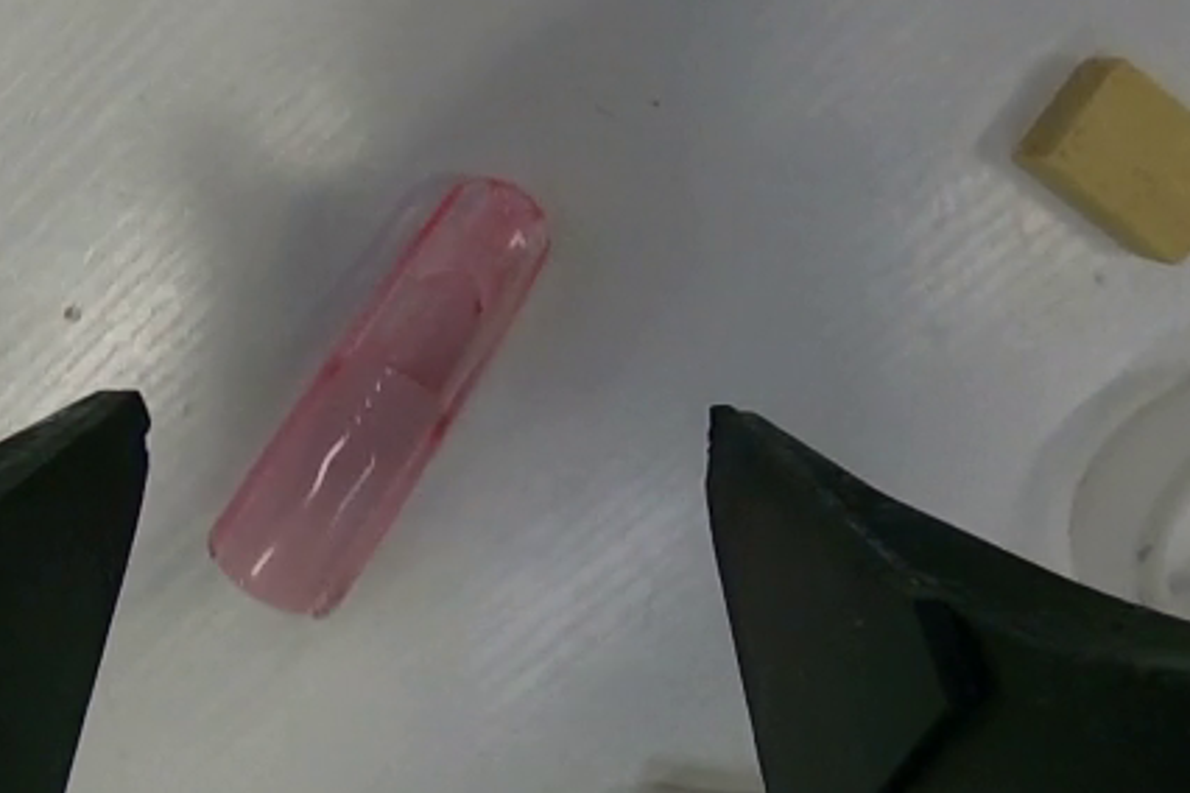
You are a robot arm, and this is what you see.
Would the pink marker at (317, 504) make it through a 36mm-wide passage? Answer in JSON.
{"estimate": true}

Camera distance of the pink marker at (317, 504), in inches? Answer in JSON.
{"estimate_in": 7.5}

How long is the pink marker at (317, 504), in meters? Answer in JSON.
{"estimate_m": 0.085}

